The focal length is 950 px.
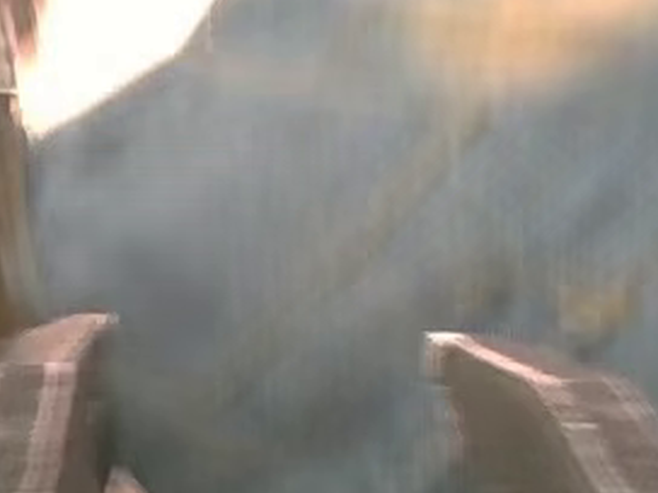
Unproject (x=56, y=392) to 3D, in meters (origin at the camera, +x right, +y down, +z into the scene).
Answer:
(-0.021, 0.011, 0.072)

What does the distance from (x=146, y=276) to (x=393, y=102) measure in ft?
0.38

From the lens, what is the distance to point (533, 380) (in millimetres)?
83

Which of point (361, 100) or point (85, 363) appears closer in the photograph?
point (85, 363)

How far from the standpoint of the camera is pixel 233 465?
8.92 inches

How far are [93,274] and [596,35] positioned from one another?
0.20 metres

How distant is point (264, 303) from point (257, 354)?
0.070 ft

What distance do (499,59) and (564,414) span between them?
300 millimetres

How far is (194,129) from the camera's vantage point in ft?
1.17

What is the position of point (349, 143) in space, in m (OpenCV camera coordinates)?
(0.006, -0.035, 0.334)

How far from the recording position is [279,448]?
23.0 centimetres

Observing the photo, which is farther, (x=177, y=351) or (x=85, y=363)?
(x=177, y=351)

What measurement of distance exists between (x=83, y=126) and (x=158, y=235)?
0.09 meters

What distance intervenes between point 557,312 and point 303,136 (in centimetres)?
12.5

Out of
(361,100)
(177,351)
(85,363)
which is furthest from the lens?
(361,100)

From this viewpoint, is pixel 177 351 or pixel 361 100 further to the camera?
pixel 361 100

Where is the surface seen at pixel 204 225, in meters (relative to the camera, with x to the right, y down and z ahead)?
(-0.041, -0.006, 0.310)

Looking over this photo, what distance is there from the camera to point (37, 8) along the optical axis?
0.12 meters

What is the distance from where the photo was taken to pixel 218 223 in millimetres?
310

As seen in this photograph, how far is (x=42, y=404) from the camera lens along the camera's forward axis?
71 millimetres

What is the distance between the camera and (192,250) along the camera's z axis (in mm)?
301

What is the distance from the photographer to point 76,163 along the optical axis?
0.35 m

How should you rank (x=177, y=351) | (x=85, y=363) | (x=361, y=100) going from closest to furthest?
1. (x=85, y=363)
2. (x=177, y=351)
3. (x=361, y=100)
